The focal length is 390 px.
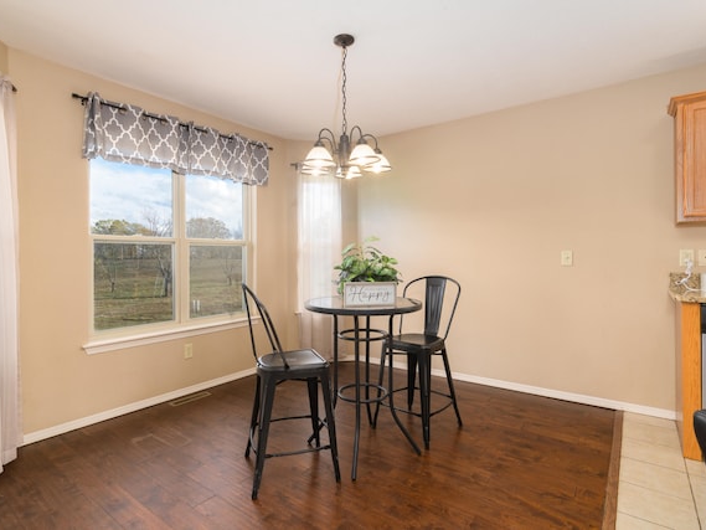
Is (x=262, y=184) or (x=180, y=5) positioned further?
(x=262, y=184)

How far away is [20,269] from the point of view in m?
2.35

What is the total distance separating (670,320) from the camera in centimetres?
284

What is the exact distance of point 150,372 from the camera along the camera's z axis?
3.01 metres

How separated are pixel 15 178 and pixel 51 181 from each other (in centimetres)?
26

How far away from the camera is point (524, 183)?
133 inches

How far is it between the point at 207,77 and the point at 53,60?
0.94m

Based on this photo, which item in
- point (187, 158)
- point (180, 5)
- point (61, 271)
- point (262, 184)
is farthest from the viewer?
point (262, 184)

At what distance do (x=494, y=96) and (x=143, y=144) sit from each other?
2754 millimetres

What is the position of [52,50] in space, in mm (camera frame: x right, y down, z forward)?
(-1856, -1326, 2373)

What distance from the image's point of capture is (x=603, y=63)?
2684 mm

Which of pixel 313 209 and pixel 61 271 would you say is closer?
pixel 61 271

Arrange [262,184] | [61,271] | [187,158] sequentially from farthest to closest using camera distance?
1. [262,184]
2. [187,158]
3. [61,271]

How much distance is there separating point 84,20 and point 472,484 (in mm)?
3193

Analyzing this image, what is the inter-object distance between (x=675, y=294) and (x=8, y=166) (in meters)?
4.03

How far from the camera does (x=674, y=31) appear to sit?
91.4 inches

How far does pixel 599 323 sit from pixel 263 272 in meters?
2.97

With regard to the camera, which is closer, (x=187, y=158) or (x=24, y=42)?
(x=24, y=42)

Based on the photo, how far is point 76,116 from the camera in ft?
8.55

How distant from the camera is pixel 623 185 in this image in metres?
2.98

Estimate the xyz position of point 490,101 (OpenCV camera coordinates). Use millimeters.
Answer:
(1134, -1354, 3289)

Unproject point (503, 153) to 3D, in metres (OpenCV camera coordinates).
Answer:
(1.31, -0.98, 3.48)

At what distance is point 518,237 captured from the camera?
3417mm
